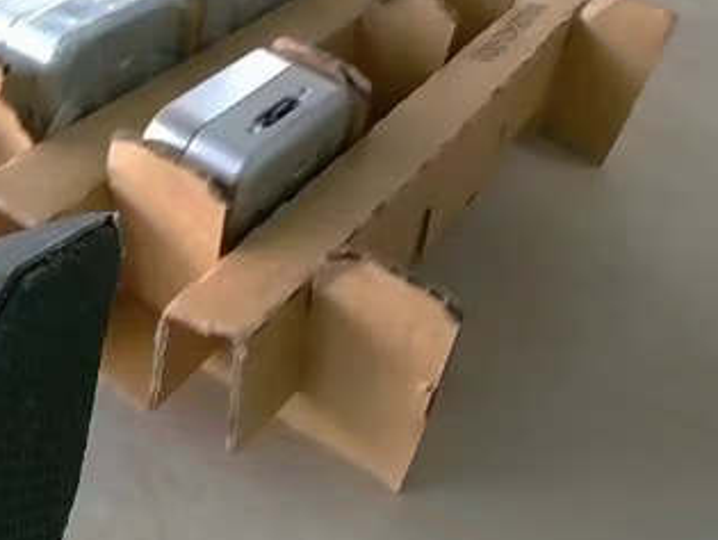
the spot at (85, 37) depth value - 6.8 inches
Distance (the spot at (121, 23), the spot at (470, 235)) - 3.8 inches
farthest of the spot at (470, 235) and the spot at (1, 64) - The spot at (470, 235)
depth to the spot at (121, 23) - 7.1 inches
